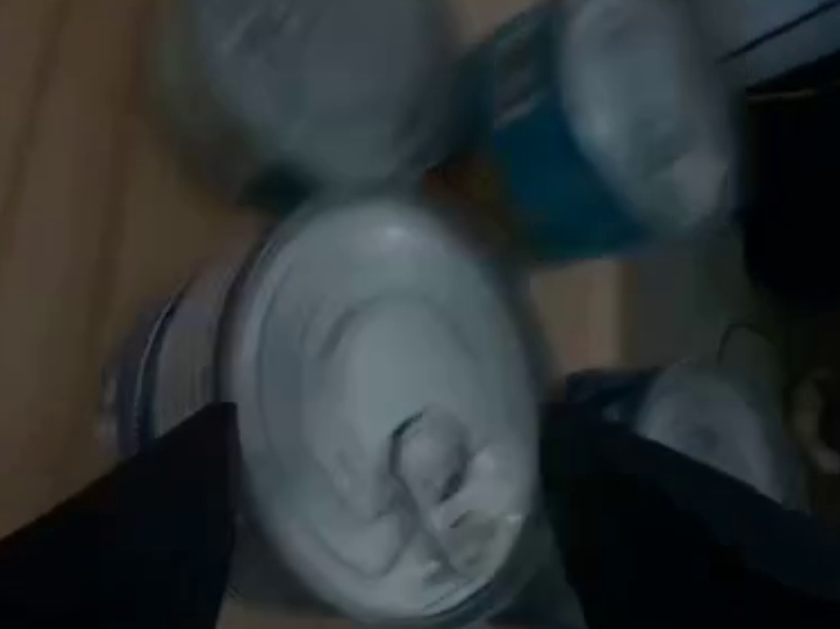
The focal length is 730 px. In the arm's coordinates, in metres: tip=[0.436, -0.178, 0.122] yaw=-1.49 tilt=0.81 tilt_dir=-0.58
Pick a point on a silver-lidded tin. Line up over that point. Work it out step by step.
Silver-lidded tin: at (355, 333)
Going straight down, the gripper lands at: (285, 442)
Offset right in the image ≈ 0.015 m
Offset up in the image ≈ 0.022 m
Image right, in the arm's axes = (cos(yaw), sin(yaw)) = (cos(-1.49), sin(-1.49)) = (0.081, -0.997)
Image up, in the arm's axes = (-sin(yaw), cos(yaw)) = (0.997, 0.081)
Move = offset right * image right + offset up * image up = 0.015 * (0.081, -0.997) + 0.022 * (0.997, 0.081) = (0.023, -0.013) m
Target = tip + move = (0.436, -0.178) + (0.023, -0.013) = (0.459, -0.191) m
Length of the move = sqrt(0.023^2 + (-0.013)^2) = 0.026 m
Lined up already (within 0.02 m)? 0.026 >= 0.02, so no
